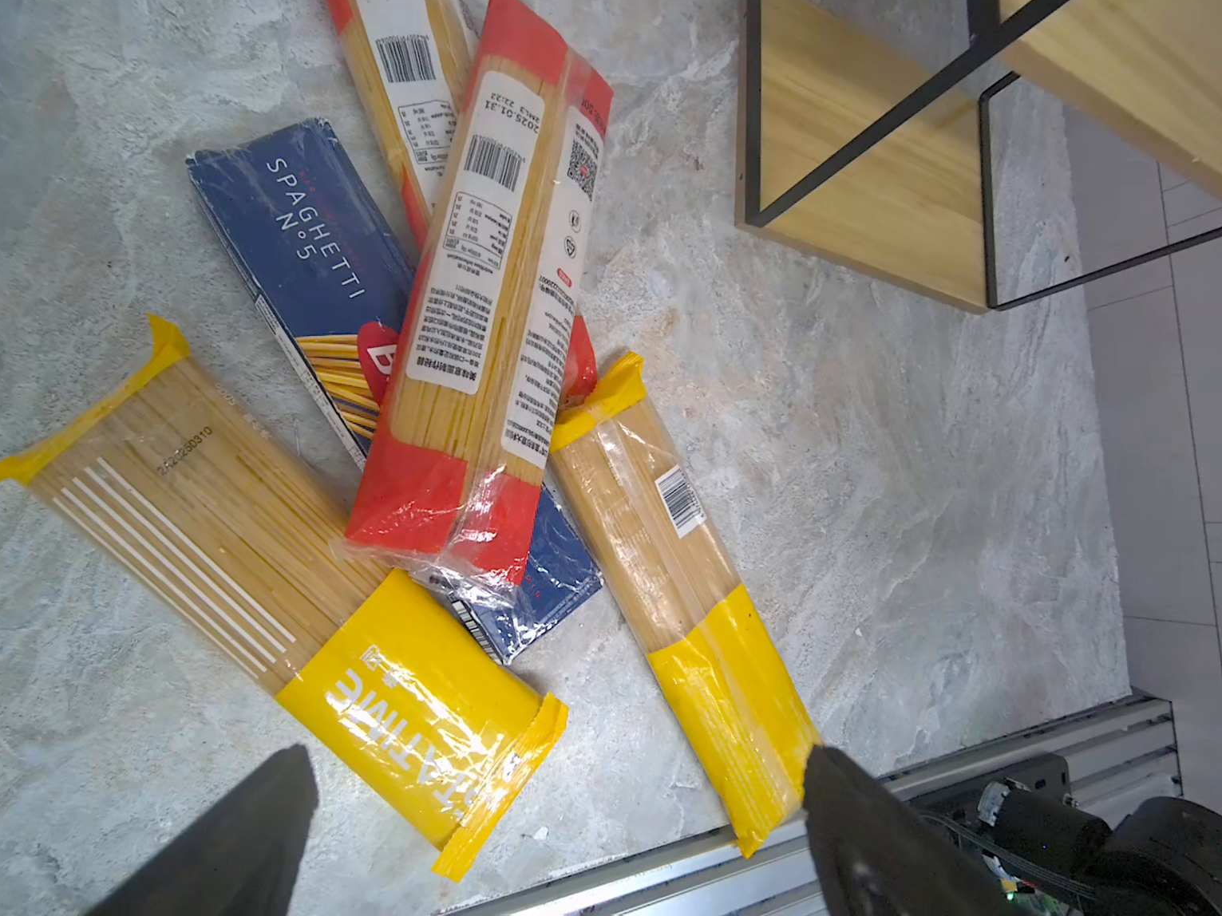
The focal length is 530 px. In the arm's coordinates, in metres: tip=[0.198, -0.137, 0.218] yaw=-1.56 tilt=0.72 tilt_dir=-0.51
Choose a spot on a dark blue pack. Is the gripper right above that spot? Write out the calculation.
Dark blue pack: at (310, 242)
Going straight down, the gripper lands at: (415, 617)
Offset right in the picture ≈ -0.056 m
Offset up in the picture ≈ 0.166 m
Picture right, in the arm's axes = (cos(yaw), sin(yaw)) = (cos(-1.56), sin(-1.56)) = (0.011, -1.000)
Picture up, in the arm's axes = (-sin(yaw), cos(yaw)) = (1.000, 0.011)
Move = offset right · picture right + offset up · picture up = -0.056 · (0.011, -1.000) + 0.166 · (1.000, 0.011) = (0.165, 0.058) m
New position = tip + move = (0.198, -0.137) + (0.165, 0.058) = (0.363, -0.079) m
Length of the move = √(0.165² + 0.058²) = 0.175 m
Lined up (within 0.02 m)? 0.175 ≥ 0.02, so no
